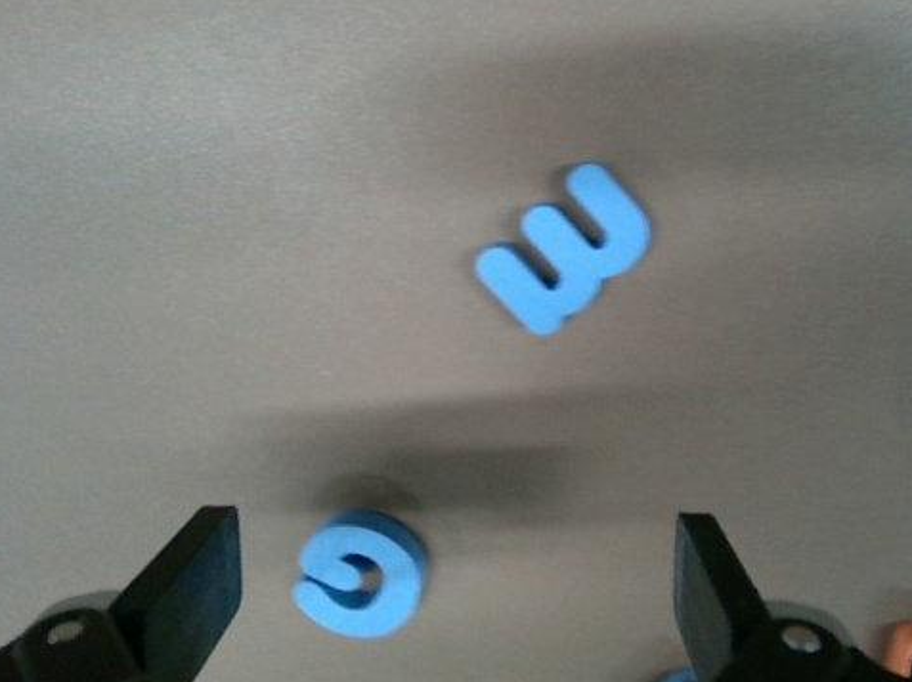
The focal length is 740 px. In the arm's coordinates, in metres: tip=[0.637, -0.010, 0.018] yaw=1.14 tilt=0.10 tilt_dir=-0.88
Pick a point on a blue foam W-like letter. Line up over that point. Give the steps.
Blue foam W-like letter: at (582, 260)
Where the gripper would land: (468, 496)
Error right in the picture: about 0.029 m
Error up in the picture: about 0.062 m
Picture right, in the arm's axes = (cos(yaw), sin(yaw)) = (cos(1.14), sin(1.14)) = (0.418, 0.909)
Picture up, in the arm's axes = (-sin(yaw), cos(yaw)) = (-0.909, 0.418)
Move = error right * picture right + error up * picture up = 0.029 * (0.418, 0.909) + 0.062 * (-0.909, 0.418) = (-0.044, 0.052) m
New position = tip + move = (0.637, -0.010) + (-0.044, 0.052) = (0.593, 0.042) m
Distance to move = sqrt((-0.044)^2 + 0.052^2) = 0.068 m
Already lined up (within 0.02 m)? 0.068 >= 0.02, so no
